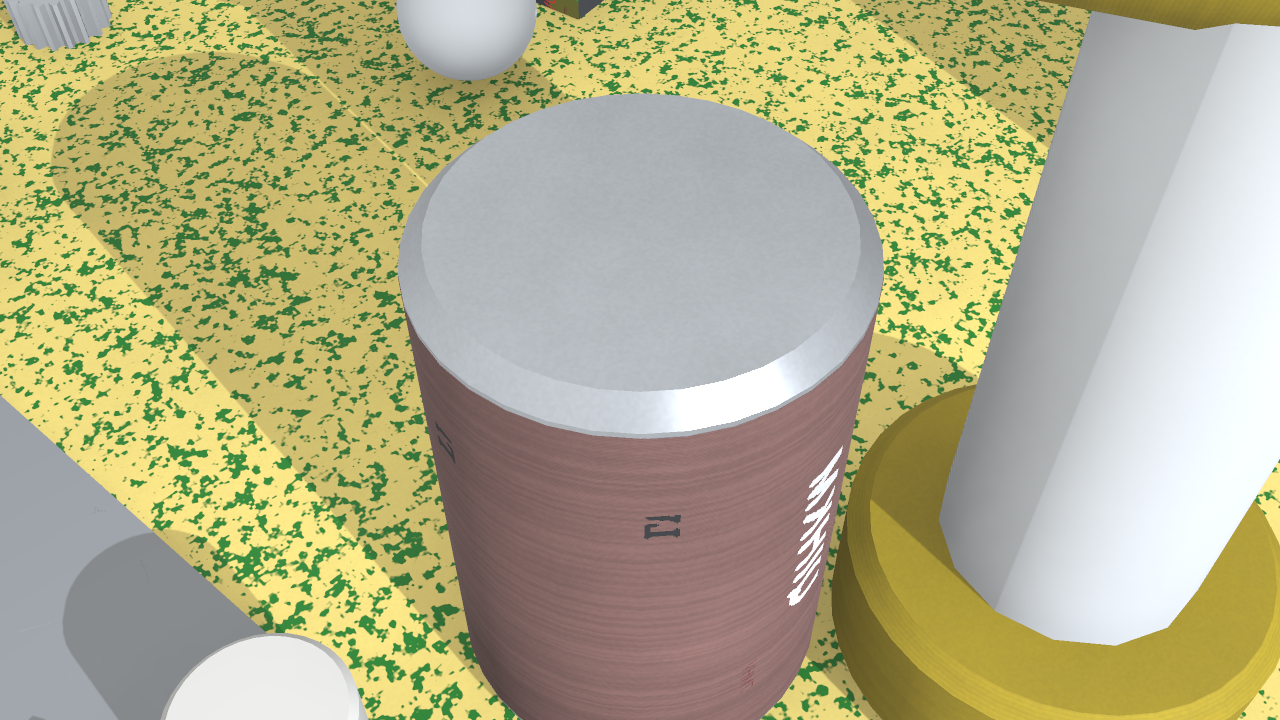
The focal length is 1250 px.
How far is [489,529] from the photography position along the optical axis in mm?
200

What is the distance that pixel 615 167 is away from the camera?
19.8 cm

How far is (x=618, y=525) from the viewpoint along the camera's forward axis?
0.184 metres

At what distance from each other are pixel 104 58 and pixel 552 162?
0.884ft

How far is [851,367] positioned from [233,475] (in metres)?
0.171

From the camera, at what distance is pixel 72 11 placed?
1.320ft

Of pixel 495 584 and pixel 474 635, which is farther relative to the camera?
pixel 474 635

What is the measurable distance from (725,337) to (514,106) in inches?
9.20

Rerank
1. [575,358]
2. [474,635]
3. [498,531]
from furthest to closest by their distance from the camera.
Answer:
[474,635] > [498,531] > [575,358]

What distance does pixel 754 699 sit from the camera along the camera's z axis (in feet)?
0.786

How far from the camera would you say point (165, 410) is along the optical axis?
1.009 ft

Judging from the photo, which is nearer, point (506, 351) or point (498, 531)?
point (506, 351)

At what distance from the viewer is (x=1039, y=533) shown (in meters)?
0.210

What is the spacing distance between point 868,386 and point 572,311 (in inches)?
5.97

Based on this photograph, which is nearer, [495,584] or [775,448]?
[775,448]

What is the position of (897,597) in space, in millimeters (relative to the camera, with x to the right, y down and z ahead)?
(48, 44, 232)

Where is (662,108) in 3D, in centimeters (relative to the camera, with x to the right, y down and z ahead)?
(0.4, -4.2, 20.8)

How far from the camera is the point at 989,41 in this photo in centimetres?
41.3

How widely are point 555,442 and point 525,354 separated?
0.013 meters

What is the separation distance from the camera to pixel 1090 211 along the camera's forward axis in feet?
0.552

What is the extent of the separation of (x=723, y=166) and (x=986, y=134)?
207mm

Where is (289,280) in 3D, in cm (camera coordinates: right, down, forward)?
(-9.4, -2.1, 33.8)

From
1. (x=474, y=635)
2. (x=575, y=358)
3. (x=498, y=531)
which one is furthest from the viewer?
(x=474, y=635)
